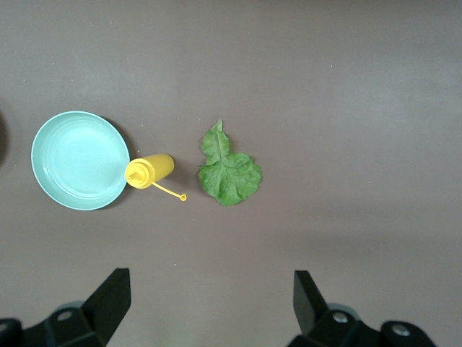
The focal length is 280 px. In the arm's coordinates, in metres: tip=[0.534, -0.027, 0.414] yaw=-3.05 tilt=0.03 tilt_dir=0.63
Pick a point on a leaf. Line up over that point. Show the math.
Leaf: pixel (229, 176)
Going straight down, the gripper lands at: (230, 177)
Error right in the picture ≈ -0.001 m
Error up in the picture ≈ 0.002 m
Picture right, in the arm's axes = (cos(yaw), sin(yaw)) = (cos(-3.05), sin(-3.05)) = (-0.996, -0.091)
Picture up, in the arm's axes = (-sin(yaw), cos(yaw)) = (0.091, -0.996)
Move = error right × picture right + error up × picture up = -0.001 × (-0.996, -0.091) + 0.002 × (0.091, -0.996) = (0.001, -0.002) m
New position = tip + move = (0.534, -0.027) + (0.001, -0.002) = (0.535, -0.029) m
Distance to move = √(0.001² + (-0.002)²) = 0.002 m
Lined up before moving (within 0.02 m)? 0.002 < 0.02, so yes
